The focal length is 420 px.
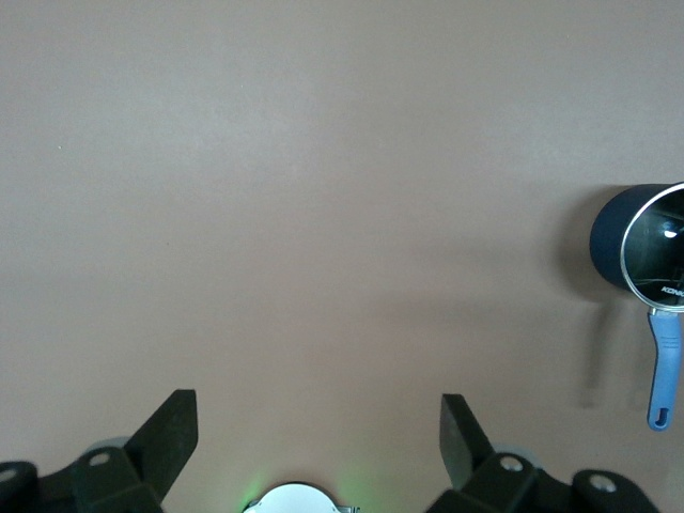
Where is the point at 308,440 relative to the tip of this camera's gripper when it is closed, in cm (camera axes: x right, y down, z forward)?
(-5.2, 23.8, 52.5)

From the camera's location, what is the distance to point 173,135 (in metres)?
0.60

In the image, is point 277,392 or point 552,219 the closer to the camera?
point 552,219

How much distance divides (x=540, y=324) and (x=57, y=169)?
77.1 cm

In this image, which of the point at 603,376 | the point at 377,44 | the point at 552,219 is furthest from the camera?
the point at 603,376

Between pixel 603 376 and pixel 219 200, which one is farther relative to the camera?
pixel 603 376

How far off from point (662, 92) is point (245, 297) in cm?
67.2

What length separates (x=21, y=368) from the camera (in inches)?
26.40

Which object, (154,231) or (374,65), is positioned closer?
(374,65)

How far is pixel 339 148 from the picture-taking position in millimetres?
598

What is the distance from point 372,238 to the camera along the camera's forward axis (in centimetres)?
62.3

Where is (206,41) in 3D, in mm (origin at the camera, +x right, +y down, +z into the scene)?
(-193, -307, 573)

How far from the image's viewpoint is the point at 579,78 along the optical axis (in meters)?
0.58

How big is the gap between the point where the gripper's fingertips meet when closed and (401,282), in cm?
48.2

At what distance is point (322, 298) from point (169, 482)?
0.52m

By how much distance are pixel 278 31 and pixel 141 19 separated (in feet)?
0.62

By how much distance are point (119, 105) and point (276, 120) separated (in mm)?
228

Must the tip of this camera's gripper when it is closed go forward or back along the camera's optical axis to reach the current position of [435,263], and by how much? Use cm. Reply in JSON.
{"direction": "forward", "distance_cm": 46.5}

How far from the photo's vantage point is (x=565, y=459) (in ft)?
2.26

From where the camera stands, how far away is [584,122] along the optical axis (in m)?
0.59

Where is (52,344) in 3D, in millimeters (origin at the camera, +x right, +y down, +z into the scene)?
(-472, 135, 662)

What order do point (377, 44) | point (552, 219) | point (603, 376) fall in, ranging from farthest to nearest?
point (603, 376) > point (552, 219) > point (377, 44)

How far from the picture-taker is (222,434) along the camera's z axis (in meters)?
0.69

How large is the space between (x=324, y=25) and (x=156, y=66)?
0.24 meters

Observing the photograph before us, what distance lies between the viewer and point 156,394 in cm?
67.7

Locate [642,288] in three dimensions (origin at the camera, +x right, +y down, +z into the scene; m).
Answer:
(0.434, 0.039, 0.599)

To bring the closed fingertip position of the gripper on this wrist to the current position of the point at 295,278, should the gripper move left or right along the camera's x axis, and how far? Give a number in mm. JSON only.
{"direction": "left", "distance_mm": 66}
